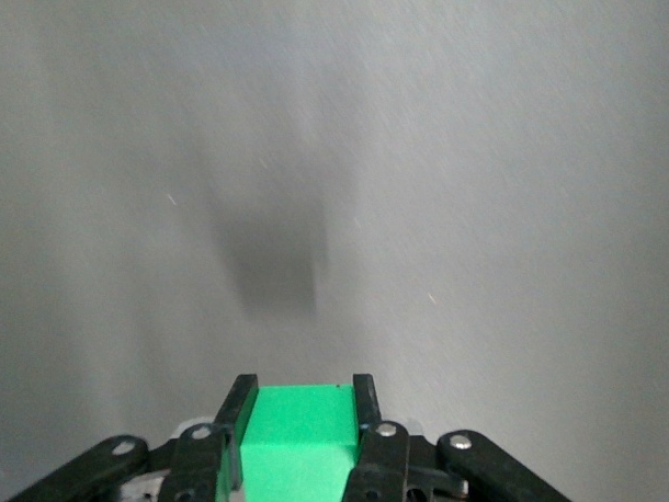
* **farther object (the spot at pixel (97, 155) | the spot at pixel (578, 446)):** the spot at pixel (578, 446)
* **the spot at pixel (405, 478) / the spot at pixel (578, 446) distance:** 205 millimeters
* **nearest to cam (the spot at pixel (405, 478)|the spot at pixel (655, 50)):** the spot at pixel (405, 478)
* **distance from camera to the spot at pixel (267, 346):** 224 millimeters
